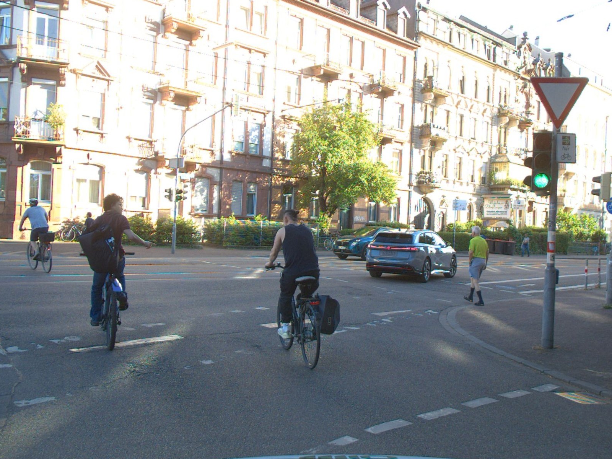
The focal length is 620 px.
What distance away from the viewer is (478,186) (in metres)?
57.7

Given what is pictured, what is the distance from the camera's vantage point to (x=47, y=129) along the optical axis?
30.8 meters

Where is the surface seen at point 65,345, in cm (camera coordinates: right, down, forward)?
(-291, 134, 755)

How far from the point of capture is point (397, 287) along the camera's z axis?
55.4ft

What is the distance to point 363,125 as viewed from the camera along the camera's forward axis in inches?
1498

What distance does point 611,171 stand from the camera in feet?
43.9

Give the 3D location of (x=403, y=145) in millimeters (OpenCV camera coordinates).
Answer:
(7870, -6488, 49702)

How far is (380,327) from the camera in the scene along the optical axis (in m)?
10.1

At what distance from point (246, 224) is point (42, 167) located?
10616 millimetres

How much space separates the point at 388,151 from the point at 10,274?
3685cm

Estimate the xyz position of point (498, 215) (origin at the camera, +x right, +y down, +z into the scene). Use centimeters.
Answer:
(1614, -114, 5140)

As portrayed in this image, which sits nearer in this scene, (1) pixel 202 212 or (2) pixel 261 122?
(1) pixel 202 212

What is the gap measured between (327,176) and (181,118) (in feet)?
31.3

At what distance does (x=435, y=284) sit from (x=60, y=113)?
2066 centimetres

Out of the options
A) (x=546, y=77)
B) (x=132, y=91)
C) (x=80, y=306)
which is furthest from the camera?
(x=132, y=91)

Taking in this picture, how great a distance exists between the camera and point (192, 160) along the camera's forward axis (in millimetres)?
34959

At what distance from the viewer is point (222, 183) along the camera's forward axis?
3750 cm

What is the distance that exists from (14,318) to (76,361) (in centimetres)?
270

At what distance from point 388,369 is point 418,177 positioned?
148 ft

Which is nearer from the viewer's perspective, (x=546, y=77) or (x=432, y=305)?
(x=546, y=77)

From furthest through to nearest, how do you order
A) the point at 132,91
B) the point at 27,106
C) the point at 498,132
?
1. the point at 498,132
2. the point at 132,91
3. the point at 27,106

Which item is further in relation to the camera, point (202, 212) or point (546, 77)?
point (202, 212)

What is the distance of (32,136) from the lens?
30.2 meters
